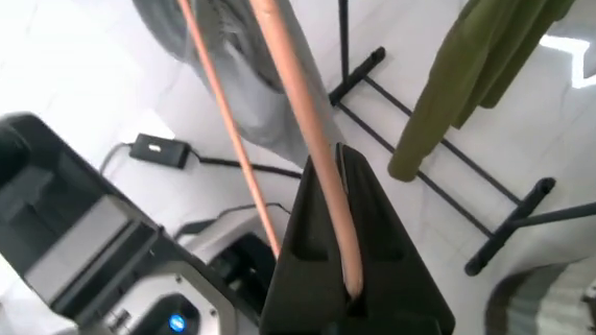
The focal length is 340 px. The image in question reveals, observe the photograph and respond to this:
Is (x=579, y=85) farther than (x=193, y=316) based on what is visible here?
Yes

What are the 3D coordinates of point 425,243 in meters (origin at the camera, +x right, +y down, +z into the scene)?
(0.407, 0.244, 1.073)

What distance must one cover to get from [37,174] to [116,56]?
1130 millimetres

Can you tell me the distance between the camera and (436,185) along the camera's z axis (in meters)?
1.114

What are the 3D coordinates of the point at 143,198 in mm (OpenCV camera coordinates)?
(-560, 113, 1224)

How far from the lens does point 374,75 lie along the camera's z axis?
1.251 meters

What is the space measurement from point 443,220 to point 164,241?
2.981 feet

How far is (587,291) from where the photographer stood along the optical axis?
59.4 cm

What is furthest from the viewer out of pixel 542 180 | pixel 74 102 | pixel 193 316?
pixel 74 102

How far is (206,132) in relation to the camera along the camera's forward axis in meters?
1.282

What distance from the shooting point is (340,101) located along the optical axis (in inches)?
48.98

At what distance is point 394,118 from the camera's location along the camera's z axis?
3.927 feet

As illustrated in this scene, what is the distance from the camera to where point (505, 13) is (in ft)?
1.306

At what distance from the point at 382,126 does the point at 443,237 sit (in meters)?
0.425

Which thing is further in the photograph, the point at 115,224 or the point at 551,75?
the point at 551,75

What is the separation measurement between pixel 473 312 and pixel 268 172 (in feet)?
2.608

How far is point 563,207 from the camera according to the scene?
3.385 ft

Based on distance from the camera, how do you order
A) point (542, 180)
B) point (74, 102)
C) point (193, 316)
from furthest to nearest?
point (74, 102) → point (542, 180) → point (193, 316)

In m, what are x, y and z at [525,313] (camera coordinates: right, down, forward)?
(0.528, 0.340, 0.763)

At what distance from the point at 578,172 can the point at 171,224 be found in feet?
4.502

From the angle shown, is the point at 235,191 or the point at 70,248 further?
the point at 235,191

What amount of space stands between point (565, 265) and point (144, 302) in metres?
0.885

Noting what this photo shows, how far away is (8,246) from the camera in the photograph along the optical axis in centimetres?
43.8
